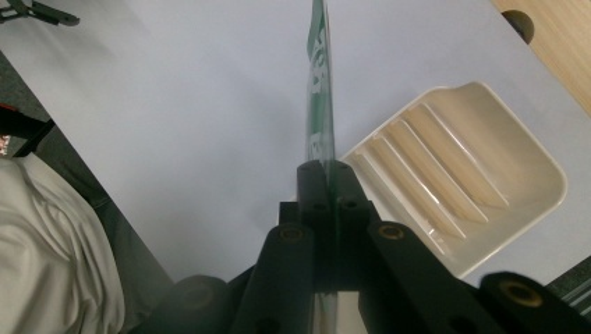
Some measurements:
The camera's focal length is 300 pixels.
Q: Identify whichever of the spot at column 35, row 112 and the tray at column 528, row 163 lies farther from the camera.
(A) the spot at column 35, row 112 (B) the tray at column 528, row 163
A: A
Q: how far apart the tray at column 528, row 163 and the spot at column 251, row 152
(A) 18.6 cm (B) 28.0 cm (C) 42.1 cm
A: B
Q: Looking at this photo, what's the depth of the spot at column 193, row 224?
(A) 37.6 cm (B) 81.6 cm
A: A
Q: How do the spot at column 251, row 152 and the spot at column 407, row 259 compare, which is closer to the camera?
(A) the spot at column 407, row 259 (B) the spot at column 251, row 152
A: A
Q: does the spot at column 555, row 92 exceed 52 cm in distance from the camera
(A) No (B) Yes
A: A
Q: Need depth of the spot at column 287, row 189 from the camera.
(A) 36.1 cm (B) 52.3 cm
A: A
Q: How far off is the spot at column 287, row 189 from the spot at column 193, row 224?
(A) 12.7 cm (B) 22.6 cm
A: A
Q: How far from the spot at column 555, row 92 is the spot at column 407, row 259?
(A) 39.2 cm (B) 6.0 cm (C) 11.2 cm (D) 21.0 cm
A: A
